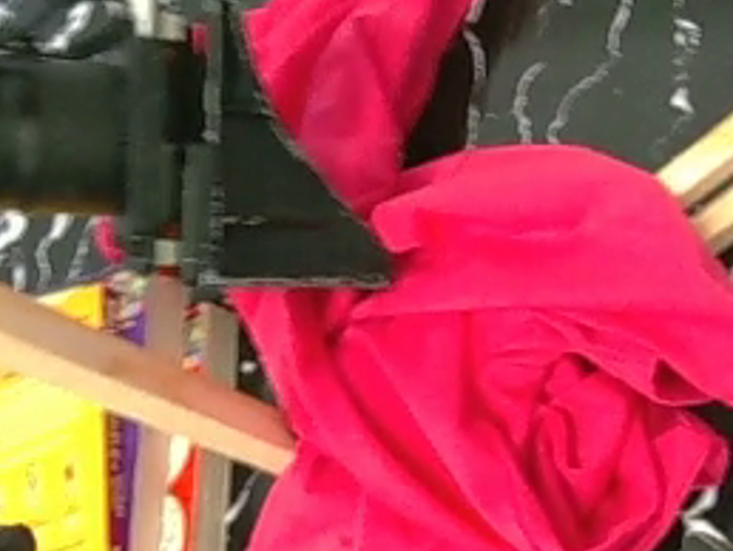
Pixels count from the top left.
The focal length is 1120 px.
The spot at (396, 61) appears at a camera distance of 53.4 centimeters.
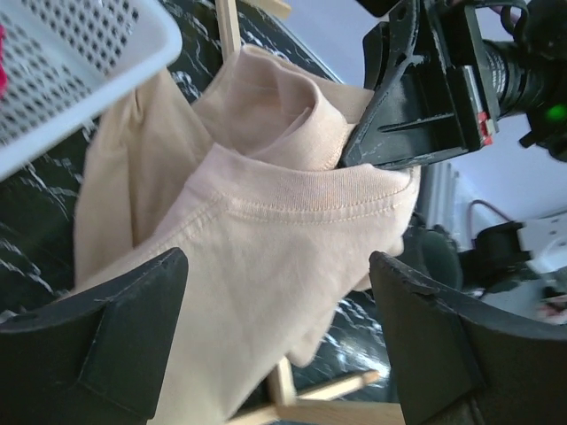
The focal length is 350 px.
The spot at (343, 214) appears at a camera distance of 18.7 centimeters.
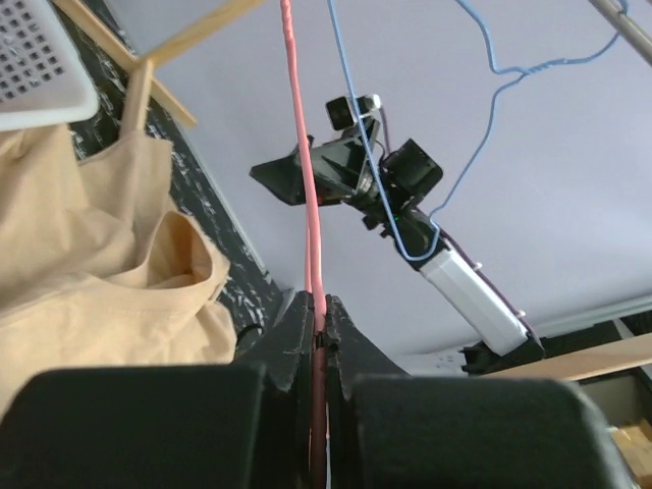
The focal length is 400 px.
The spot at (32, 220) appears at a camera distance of 37.1 centimeters.
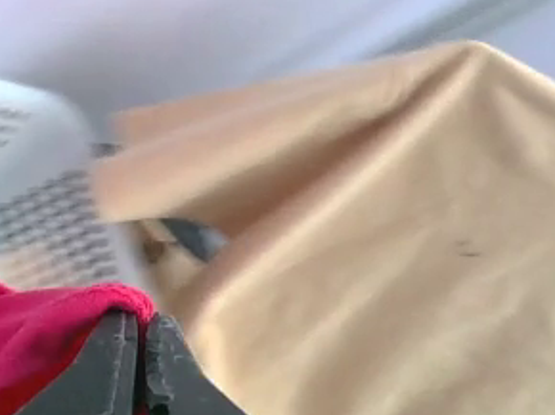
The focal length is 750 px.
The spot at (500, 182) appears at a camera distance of 43.2 centimeters.
